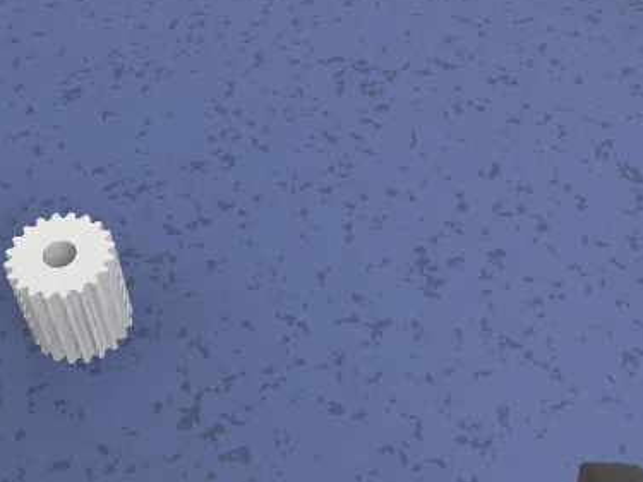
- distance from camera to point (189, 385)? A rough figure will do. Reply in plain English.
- About 0.20 metres.
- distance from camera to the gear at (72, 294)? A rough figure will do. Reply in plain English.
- About 0.19 metres.
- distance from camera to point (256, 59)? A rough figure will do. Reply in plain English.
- About 0.26 metres.
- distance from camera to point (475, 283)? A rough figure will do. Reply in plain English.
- About 0.22 metres.
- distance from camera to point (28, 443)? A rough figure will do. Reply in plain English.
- About 0.19 metres.
